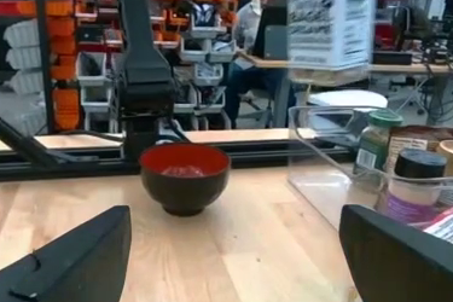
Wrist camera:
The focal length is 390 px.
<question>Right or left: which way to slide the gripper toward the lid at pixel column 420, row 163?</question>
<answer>Right, as far as I can tell.</answer>
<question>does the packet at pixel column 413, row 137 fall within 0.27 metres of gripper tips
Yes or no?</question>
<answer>No.</answer>
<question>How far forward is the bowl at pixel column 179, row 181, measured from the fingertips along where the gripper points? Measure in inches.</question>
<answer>12.2 inches from the fingertips.</answer>
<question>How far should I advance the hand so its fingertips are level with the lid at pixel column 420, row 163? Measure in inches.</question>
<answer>About 10.0 inches along the axis.</answer>
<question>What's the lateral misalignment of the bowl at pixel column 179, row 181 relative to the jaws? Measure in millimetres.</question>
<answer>Estimate: 31 millimetres left.</answer>
